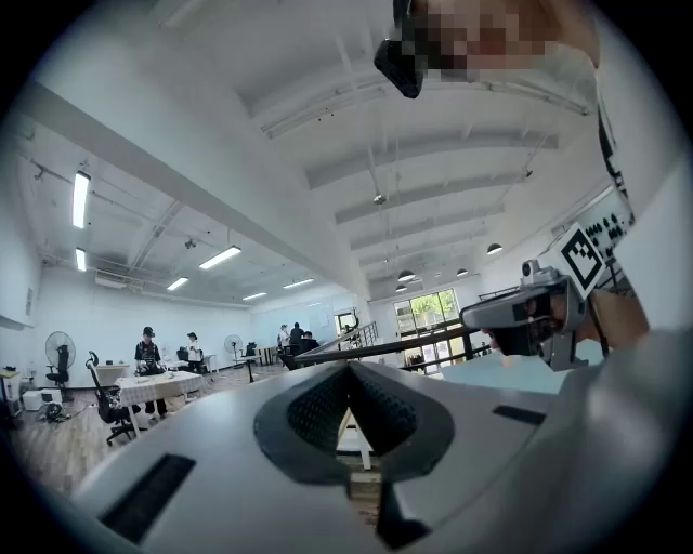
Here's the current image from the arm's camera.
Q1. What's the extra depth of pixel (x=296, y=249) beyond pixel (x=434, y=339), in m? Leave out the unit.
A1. 0.58

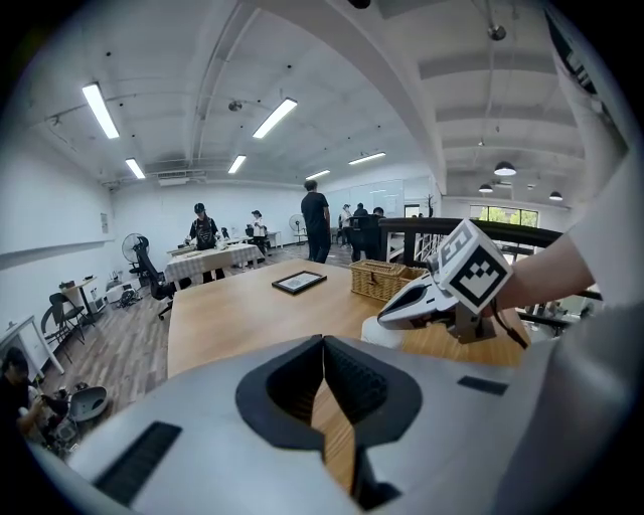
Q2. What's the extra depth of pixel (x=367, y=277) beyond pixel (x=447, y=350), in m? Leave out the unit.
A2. 0.26

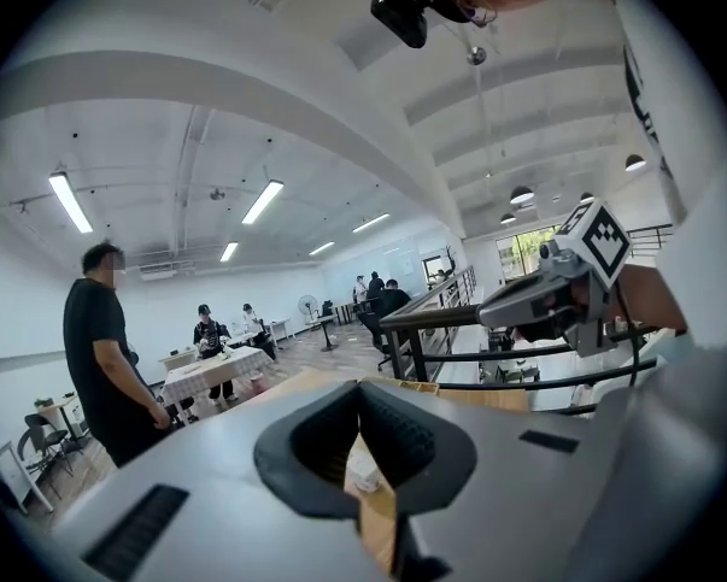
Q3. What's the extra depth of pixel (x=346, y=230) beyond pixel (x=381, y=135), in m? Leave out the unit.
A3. 5.23

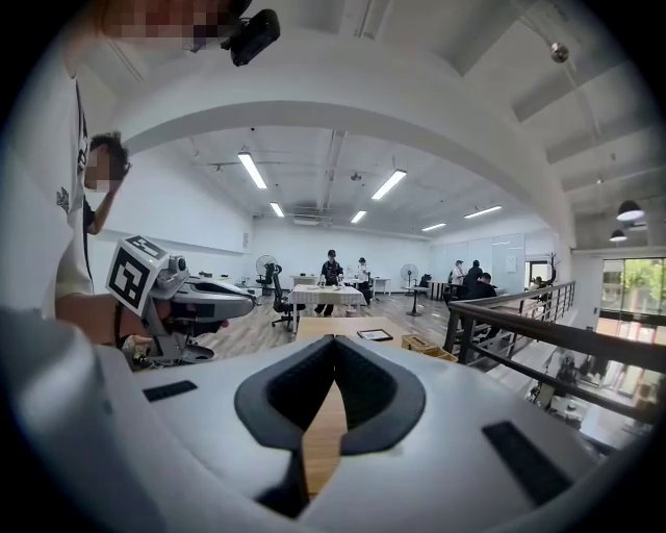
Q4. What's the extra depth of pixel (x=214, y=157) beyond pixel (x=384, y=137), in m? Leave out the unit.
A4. 1.78

